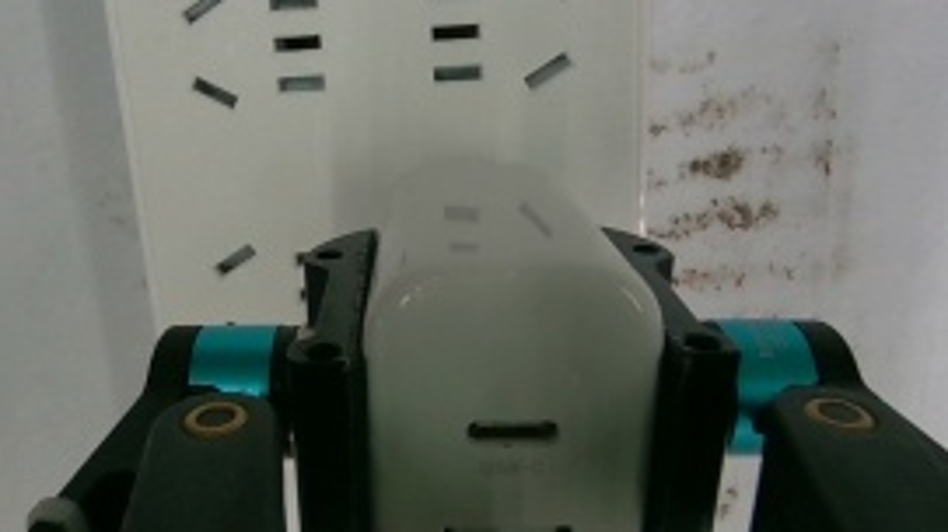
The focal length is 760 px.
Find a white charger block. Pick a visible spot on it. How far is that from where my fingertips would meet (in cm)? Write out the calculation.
Where the fingertips would meet: pixel (461, 291), depth ≈ 11.2 cm
White charger block: pixel (512, 337), depth ≈ 7.4 cm
Ahead = object depth − fingertip depth = 7.4 − 11.2 = -3.8 cm
Right of the fingertips ≈ 0.2 cm
Down from the fingertips ≈ 0.2 cm
Total distance = √(ahead² + right² + down²) = √((-3.8)² + 0.2² + 0.2²) = 3.8 cm
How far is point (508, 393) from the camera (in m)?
0.075
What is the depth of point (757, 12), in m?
0.144
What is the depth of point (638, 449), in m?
0.078
